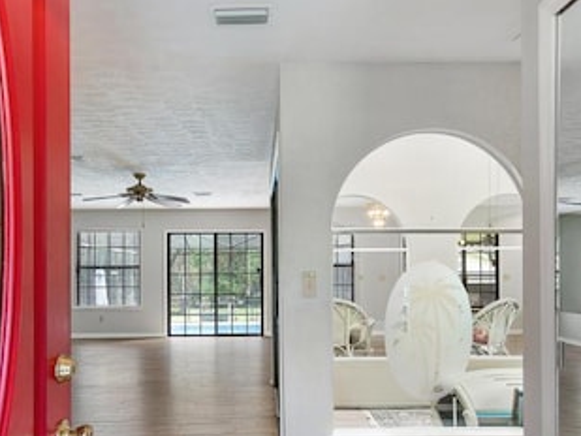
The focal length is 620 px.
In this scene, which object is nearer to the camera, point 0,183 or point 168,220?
point 0,183

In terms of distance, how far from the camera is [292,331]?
3.82m

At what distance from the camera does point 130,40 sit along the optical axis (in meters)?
3.44

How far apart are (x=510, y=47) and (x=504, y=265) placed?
4.90ft

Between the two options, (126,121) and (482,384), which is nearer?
(482,384)

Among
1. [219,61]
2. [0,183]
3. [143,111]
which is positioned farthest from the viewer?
[143,111]

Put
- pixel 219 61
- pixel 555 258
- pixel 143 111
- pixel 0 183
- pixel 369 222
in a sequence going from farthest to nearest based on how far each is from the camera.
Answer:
pixel 369 222
pixel 143 111
pixel 219 61
pixel 555 258
pixel 0 183

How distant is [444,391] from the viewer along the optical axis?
419 centimetres

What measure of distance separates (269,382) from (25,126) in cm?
648

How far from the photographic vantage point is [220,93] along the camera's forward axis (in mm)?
4492

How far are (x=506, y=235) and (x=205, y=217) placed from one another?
8547 mm

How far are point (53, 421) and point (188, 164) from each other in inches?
253

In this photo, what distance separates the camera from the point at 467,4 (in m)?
3.11

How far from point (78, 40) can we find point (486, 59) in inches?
94.6

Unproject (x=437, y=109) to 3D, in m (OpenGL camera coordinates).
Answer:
(0.91, 0.67, -4.00)

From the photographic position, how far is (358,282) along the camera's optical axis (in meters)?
5.79

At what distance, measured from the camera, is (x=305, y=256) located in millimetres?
3875

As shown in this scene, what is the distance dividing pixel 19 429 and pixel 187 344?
10.3 meters

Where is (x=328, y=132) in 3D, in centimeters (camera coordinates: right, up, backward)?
(23, 52, -392)

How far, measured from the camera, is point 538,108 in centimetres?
215

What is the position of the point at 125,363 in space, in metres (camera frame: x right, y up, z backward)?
(-2.37, -2.09, -8.69)

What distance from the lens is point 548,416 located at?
2015mm

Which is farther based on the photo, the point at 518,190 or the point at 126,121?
the point at 126,121
